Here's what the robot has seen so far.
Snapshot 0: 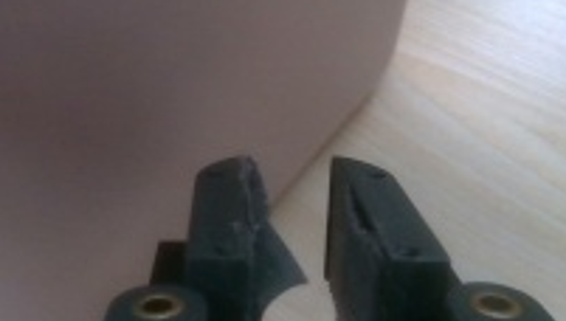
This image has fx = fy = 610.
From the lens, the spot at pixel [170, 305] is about 7.0 centimeters away.
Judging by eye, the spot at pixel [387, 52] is 18.9 centimeters from the camera.
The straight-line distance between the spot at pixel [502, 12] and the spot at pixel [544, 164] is 6.4 centimeters.
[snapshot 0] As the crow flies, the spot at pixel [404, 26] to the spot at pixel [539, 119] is 5.4 centimeters.
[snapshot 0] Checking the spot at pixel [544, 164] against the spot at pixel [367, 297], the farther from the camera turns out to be the spot at pixel [544, 164].
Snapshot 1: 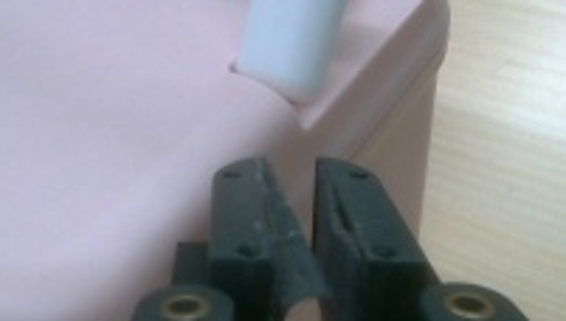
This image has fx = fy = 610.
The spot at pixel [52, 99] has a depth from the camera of 12.6 centimeters.
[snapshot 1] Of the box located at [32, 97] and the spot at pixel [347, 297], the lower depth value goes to the spot at pixel [347, 297].
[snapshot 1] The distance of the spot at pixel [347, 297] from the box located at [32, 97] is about 8.5 centimeters.
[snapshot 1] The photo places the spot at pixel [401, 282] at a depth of 7.4 centimeters.
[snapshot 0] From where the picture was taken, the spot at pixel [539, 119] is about 18.9 centimeters away.
